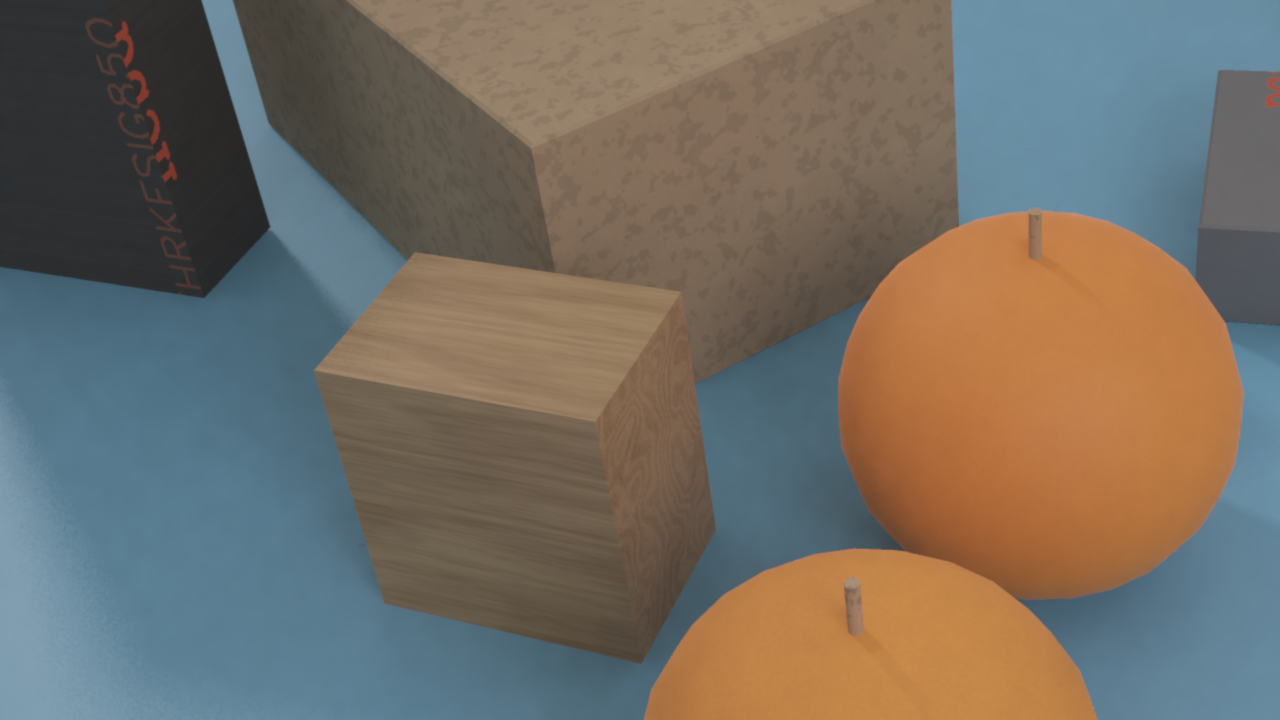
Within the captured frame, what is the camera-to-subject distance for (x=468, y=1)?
455mm

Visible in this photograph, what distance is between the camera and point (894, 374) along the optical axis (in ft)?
1.170

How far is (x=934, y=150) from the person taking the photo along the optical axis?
1.520 feet

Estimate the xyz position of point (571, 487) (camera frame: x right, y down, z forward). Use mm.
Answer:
(-13, 25, 362)

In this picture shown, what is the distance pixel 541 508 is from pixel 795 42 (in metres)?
0.126

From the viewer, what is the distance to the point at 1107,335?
0.344 meters

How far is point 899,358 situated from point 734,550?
7.4 centimetres

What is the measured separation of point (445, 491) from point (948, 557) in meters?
0.101

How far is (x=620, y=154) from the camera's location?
411mm

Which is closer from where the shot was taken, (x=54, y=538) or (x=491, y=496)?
(x=491, y=496)

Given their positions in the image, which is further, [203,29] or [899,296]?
[203,29]

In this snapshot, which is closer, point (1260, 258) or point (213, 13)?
point (1260, 258)

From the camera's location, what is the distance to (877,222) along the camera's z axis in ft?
1.524

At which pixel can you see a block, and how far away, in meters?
[524, 450], 0.361 meters

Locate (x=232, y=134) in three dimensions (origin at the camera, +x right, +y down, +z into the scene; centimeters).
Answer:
(-11.2, -6.2, 51.7)

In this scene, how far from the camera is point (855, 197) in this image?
456 mm

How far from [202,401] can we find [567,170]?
13.2 centimetres

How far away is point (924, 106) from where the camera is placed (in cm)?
45.4
